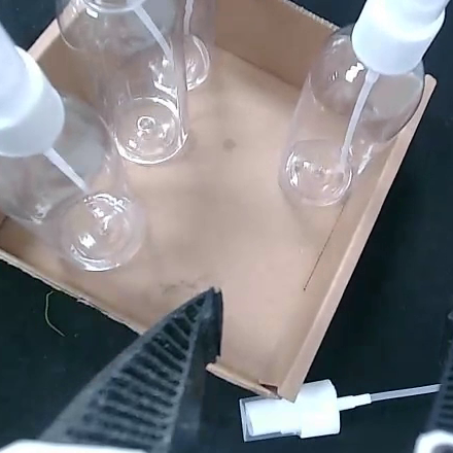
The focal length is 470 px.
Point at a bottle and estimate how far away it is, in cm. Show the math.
Location: (362, 88)
Edge pixels: (311, 69), (410, 119)
Size in pixels = sqrt((410 - 311)**2 + (119 - 69)**2) = 111 px
True size ~ 3.9 cm
Depth = focal length * true size / size in pixels = 470 * 3.9 / 111 = 16.5 cm
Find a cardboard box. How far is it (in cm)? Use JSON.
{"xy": [225, 231], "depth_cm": 22.7}
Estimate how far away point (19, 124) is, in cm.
10.7
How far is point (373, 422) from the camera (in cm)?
21.3
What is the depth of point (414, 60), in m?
0.143
